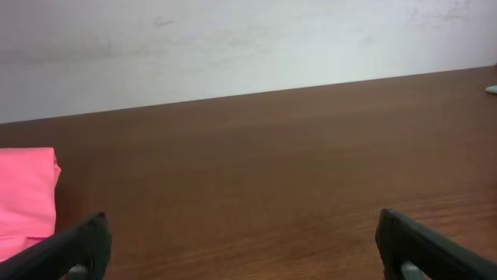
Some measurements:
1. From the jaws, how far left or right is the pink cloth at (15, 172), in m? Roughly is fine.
left: 0.27 meters
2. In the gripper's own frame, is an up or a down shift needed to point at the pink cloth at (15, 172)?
down
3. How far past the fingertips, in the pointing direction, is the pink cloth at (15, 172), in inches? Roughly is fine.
approx. 8 inches
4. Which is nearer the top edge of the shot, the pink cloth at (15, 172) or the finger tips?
the pink cloth at (15, 172)
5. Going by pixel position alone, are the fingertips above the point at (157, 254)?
yes
